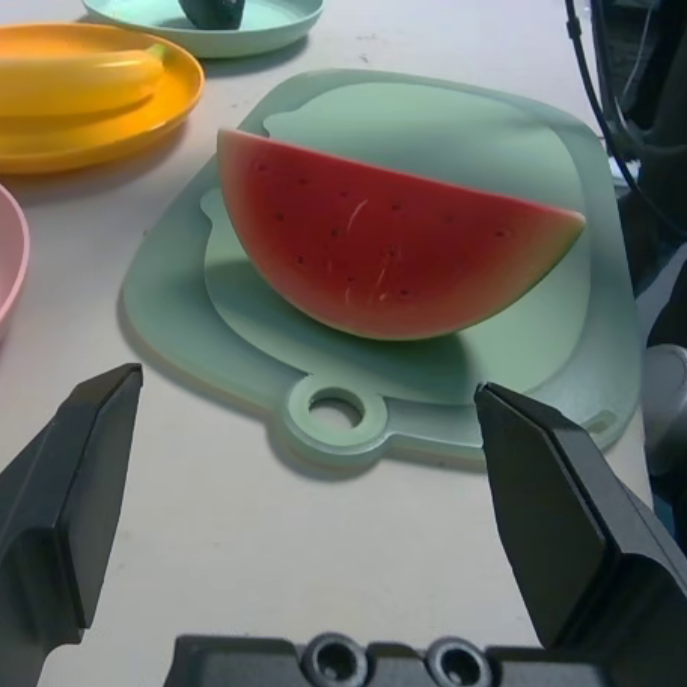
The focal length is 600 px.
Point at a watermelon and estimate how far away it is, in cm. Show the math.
Position in the image: (387, 255)
Opposite edges: (230, 217), (529, 288)
Apparent size = √((529 - 230)² + (288 - 217)²) = 307 px
Physical size ≈ 11.5 cm
Distance = focal length × physical size / apparent size = 600 × 11.5 / 307 = 22.5 cm
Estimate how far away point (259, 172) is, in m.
0.226
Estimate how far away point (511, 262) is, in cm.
19.4
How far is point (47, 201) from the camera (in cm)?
31.6
